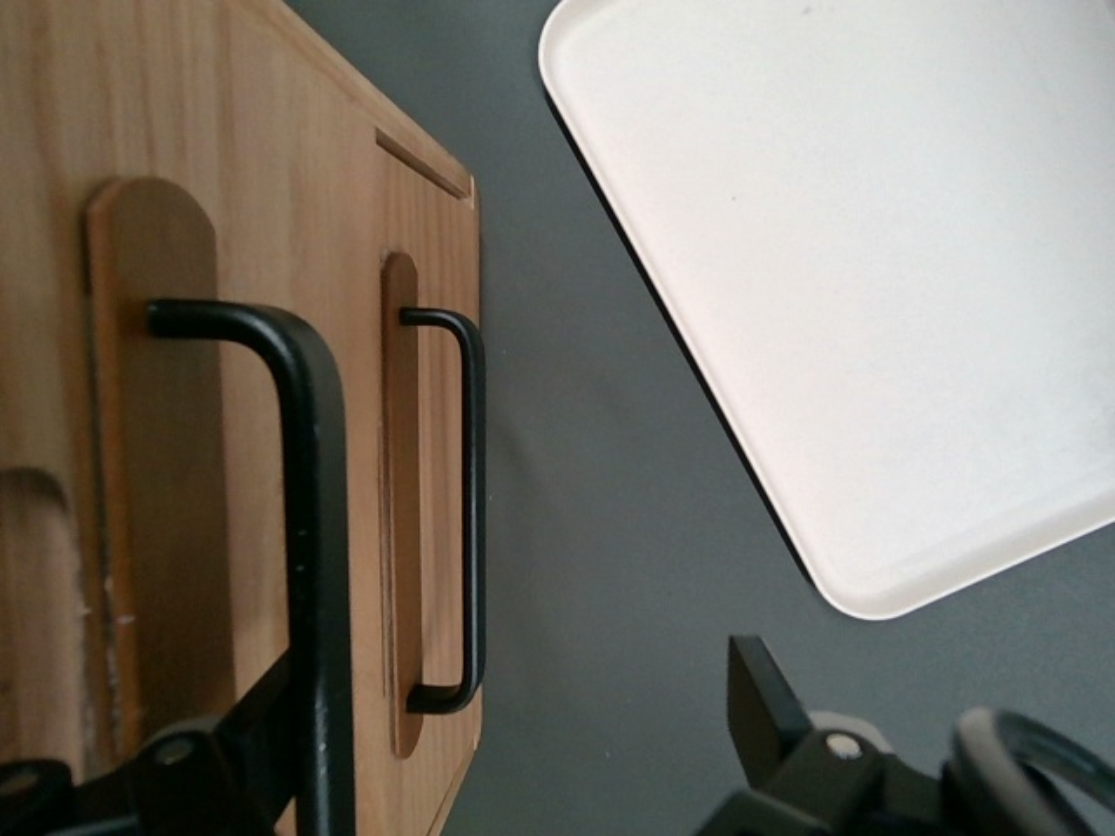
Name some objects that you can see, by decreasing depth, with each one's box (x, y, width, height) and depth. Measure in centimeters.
- white tray: [540, 0, 575, 618]; 35.6 cm
- wooden cabinet: [0, 0, 481, 836]; 11.9 cm

